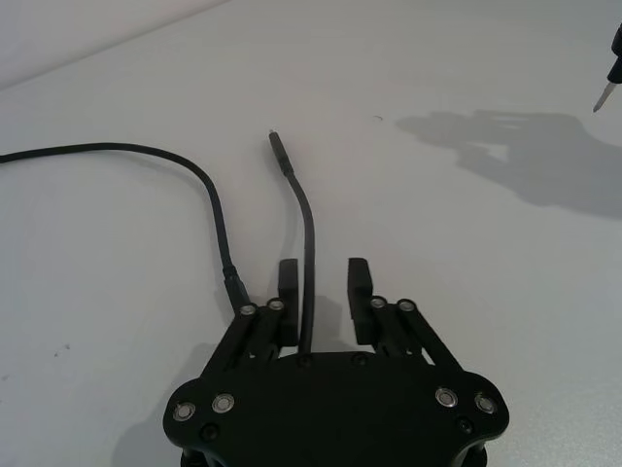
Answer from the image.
Query: Find the distance between pixel (336, 111) and the camera. Answer in cm. Tell me briefly.
Result: The camera is 30.4 centimetres from pixel (336, 111).
Query: does pixel (62, 381) sit closer to the lens than pixel (171, 288) does
Result: Yes
Query: What's the range from the camera to pixel (527, 230)? Answer in cm. Tell me briefly.
Result: 22.0 centimetres or so.
Query: Estimate the distance that separates pixel (62, 381) and pixel (336, 111). Answer in cm. Tell me briefly.
Result: Just about 24.9 centimetres.
Query: Could you check if pixel (246, 253) is closer to the camera than 40 centimetres?
Result: Yes
Query: what depth is pixel (480, 122) at
Answer in cm. Tell me briefly.
Result: Roughly 29.2 centimetres.
